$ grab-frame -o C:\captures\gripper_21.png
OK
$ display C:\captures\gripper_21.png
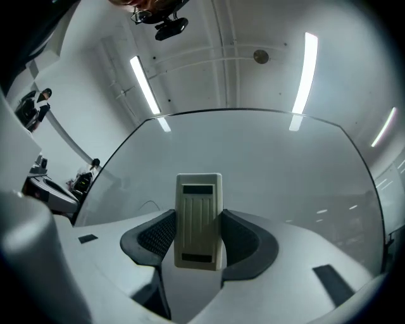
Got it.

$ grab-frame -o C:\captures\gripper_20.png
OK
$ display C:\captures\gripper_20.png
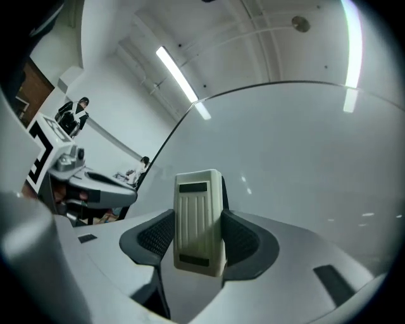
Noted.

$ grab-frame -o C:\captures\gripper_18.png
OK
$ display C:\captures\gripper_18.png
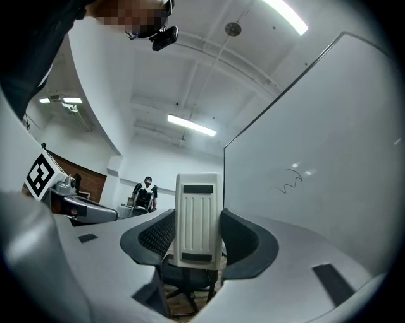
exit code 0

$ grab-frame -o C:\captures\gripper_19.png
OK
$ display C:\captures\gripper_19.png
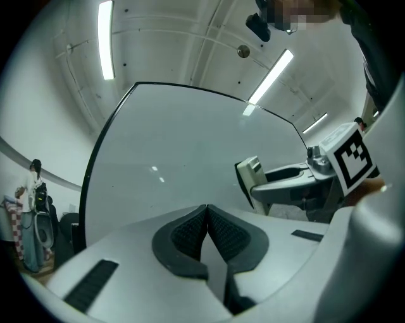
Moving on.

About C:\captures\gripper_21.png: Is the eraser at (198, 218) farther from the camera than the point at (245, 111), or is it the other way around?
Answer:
The point at (245, 111)
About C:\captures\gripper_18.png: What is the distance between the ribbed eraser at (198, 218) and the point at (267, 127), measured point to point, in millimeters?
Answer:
605 mm
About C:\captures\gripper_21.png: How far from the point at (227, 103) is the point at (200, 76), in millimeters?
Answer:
851 mm
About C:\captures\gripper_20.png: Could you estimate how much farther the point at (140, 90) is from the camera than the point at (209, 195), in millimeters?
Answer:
1973 mm
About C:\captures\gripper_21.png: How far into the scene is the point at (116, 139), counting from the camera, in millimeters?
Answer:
2173 mm
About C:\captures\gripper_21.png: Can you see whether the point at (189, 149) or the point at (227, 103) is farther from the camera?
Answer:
The point at (227, 103)
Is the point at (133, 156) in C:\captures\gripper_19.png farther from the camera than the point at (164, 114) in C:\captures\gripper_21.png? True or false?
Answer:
False
